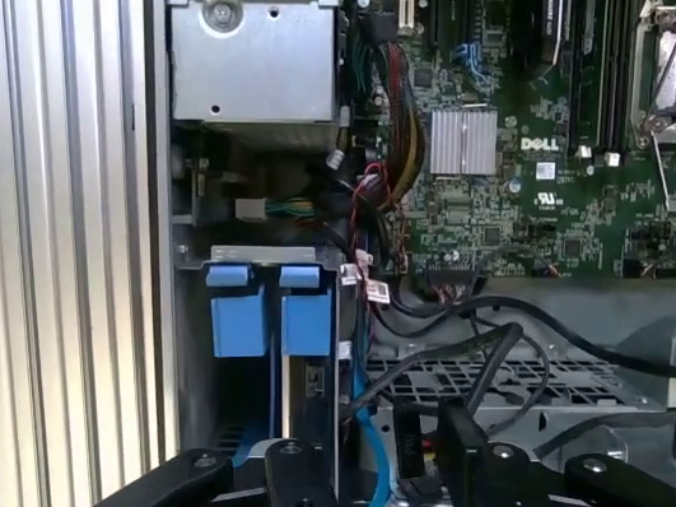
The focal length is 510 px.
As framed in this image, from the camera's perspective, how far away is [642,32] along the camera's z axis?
337 mm

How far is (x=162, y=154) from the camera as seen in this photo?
0.194 meters

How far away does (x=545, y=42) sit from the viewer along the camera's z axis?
272mm

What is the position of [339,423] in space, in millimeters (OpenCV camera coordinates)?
(1, 81, 238)

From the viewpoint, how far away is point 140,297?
0.365 m

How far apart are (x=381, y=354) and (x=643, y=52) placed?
0.275 m

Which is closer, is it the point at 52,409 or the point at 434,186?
the point at 434,186

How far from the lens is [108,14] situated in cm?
34.7

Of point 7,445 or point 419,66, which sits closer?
point 419,66

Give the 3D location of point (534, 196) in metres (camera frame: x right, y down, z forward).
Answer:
(0.136, -0.039, 0.349)

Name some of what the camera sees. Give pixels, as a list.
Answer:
- blue cable (380, 464)

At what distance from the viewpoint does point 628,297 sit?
0.371m

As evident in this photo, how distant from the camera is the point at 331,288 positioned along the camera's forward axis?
218mm

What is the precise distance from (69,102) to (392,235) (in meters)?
0.243

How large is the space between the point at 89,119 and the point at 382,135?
0.204 meters

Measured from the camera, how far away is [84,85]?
0.351 metres

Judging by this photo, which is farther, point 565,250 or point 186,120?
point 565,250

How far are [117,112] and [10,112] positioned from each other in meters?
0.073
